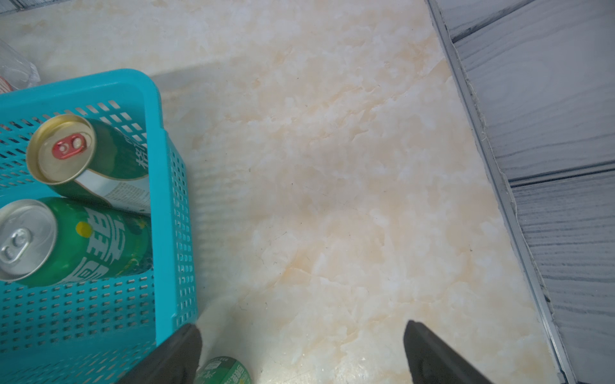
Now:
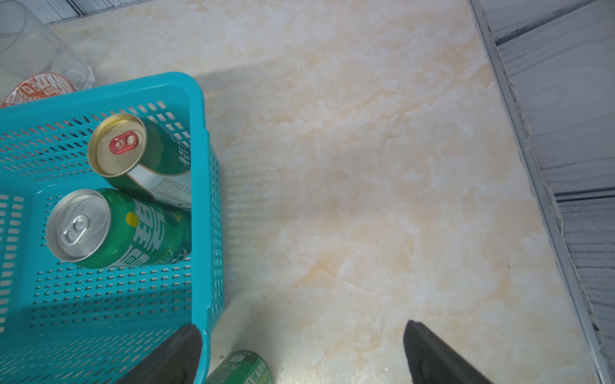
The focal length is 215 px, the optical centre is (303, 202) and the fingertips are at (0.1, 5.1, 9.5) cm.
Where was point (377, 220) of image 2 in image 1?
[349, 214]
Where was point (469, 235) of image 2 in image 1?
[434, 223]
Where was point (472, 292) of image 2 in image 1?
[440, 276]
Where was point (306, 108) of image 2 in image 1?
[274, 106]
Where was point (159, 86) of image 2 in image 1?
[109, 85]
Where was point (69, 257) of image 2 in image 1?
[10, 276]
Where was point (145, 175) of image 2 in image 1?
[97, 181]
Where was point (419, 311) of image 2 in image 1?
[391, 300]
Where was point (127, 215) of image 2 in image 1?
[77, 225]
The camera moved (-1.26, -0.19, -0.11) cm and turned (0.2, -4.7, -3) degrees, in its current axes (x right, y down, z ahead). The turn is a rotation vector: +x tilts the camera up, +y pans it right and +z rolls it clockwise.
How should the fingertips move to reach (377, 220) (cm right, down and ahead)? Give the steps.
Same point in image 1: (349, 214)
Lens distortion: small
Without the rotation = (349, 214) rotated by (-0.2, 4.7, 3) degrees = (367, 218)
Disparity in x = 367 − 377 = -10 px
Pixels from centre = 367 − 303 = 64 px
Depth = (focal length × move right − pixels from centre × move ahead) ÷ disparity = (215 × (-1.26) − 64 × (-0.11)) ÷ (-10) = (-270.9 − (-7.04)) ÷ (-10) = -263.86 ÷ (-10) = 26.4 cm
Right of the camera ≈ 9.1 cm
Down from the camera ≈ 2.0 cm
From the fingertips = (right, down, depth) − fingertips = (9.1, 2.0, 26.4) − (0.1, 5.1, 9.5) = (9.0, -3.1, 16.9) cm
Between the fingers? no
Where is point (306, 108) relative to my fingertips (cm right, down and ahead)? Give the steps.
Same point in image 1: (274, 106)
Lens distortion: small
Without the rotation = (274, 106) rotated by (-0.2, 4.7, 3) degrees = (297, 107)
Disparity in x = 297 − 306 = -9 px, too small to triangulate
Estimated depth ≈ 29.5 cm
Right of the camera ≈ 0.4 cm
Down from the camera ≈ -12.0 cm
From the fingertips = (right, down, depth) − fingertips = (0.4, -12.0, 29.5) − (0.1, 5.1, 9.5) = (0.3, -17.1, 20.0) cm
Between the fingers? no
